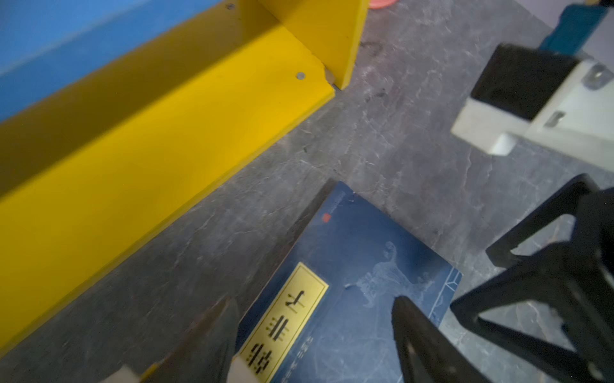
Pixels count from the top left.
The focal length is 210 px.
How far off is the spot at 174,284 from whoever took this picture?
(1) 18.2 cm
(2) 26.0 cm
(1) 18.2 cm
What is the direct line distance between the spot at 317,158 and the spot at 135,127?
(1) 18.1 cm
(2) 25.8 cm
(1) 18.1 cm
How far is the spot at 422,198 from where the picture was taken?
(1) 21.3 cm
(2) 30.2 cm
(1) 21.3 cm
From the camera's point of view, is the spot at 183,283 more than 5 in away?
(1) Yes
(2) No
(1) Yes
